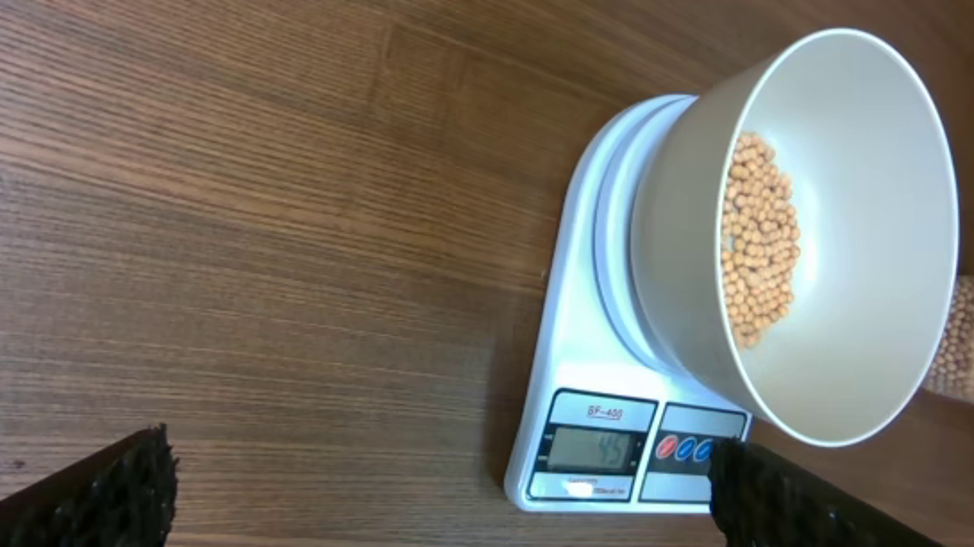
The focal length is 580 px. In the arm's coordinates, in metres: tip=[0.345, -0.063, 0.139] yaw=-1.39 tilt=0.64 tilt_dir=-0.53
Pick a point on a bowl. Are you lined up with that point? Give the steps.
Bowl: at (835, 100)
Going straight down, the gripper lands at: (288, 347)
Error right in the picture ≈ 0.235 m
Error up in the picture ≈ 0.113 m
Picture right, in the arm's axes = (cos(yaw), sin(yaw)) = (cos(-1.39), sin(-1.39)) = (0.180, -0.984)
Picture up, in the arm's axes = (-sin(yaw), cos(yaw)) = (0.984, 0.180)
Move = error right · picture right + error up · picture up = 0.235 · (0.180, -0.984) + 0.113 · (0.984, 0.180) = (0.153, -0.211) m
Goal = tip + move = (0.345, -0.063) + (0.153, -0.211) = (0.498, -0.274) m
Length of the move = √(0.153² + (-0.211)²) = 0.261 m
Lined up (within 0.02 m)? 0.261 ≥ 0.02, so no
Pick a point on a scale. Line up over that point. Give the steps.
Scale: at (624, 422)
Going straight down, the gripper lands at: (288, 347)
Error right in the picture ≈ 0.158 m
Error up in the picture ≈ -0.043 m
Picture right, in the arm's axes = (cos(yaw), sin(yaw)) = (cos(-1.39), sin(-1.39)) = (0.180, -0.984)
Picture up, in the arm's axes = (-sin(yaw), cos(yaw)) = (0.984, 0.180)
Move = error right · picture right + error up · picture up = 0.158 · (0.180, -0.984) + (-0.043) · (0.984, 0.180) = (-0.014, -0.163) m
Goal = tip + move = (0.345, -0.063) + (-0.014, -0.163) = (0.331, -0.226) m
Length of the move = √((-0.014)² + (-0.163)²) = 0.164 m
Lined up before moving (within 0.02 m)? 0.164 ≥ 0.02, so no
